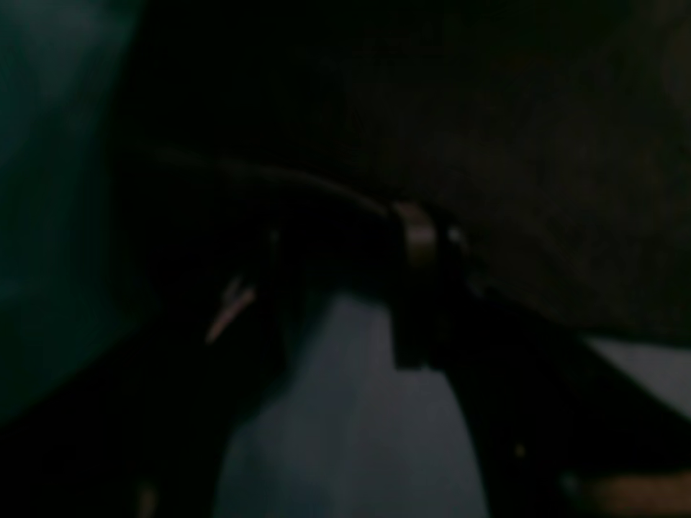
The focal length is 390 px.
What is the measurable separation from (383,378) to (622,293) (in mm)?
112

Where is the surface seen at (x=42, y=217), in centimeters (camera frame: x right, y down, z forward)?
(-6.8, -0.9, 9.0)

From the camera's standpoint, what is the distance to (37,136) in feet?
0.297

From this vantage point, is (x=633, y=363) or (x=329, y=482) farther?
(x=633, y=363)

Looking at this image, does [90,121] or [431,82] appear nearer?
[90,121]

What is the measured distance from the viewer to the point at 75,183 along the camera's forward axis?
92 millimetres

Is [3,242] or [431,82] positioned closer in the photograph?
[3,242]

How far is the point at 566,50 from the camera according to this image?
0.153 metres

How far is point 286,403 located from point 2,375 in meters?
0.063

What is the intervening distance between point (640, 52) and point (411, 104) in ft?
0.419

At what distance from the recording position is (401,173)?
12.1cm

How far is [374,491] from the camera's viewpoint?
111 mm

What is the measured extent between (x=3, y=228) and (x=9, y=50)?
40mm

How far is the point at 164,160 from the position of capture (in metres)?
0.098

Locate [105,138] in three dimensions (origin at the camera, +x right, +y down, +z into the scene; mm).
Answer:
(-57, -29, 95)

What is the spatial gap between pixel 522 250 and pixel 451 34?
0.259ft

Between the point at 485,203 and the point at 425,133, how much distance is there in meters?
0.031

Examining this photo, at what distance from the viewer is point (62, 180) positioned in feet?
0.301

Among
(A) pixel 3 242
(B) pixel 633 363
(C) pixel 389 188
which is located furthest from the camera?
(B) pixel 633 363

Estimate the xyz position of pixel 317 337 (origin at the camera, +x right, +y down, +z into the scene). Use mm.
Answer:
(-8, 22, 109)

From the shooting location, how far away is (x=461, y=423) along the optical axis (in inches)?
4.87

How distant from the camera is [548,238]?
141 mm

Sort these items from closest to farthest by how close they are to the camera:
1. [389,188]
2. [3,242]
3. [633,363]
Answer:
[3,242]
[389,188]
[633,363]
